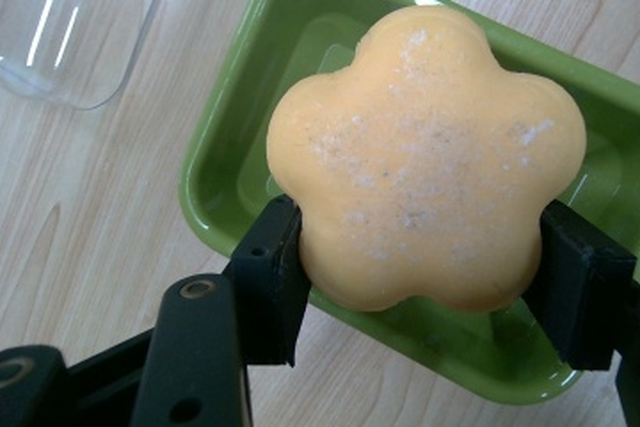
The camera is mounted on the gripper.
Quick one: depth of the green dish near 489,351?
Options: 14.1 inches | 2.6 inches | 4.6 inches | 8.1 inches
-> 4.6 inches
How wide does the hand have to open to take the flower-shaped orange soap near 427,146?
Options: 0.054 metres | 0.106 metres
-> 0.054 metres
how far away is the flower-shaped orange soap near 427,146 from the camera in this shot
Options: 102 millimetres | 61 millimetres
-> 61 millimetres
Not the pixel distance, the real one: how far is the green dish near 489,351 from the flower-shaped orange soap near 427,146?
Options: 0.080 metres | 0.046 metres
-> 0.080 metres
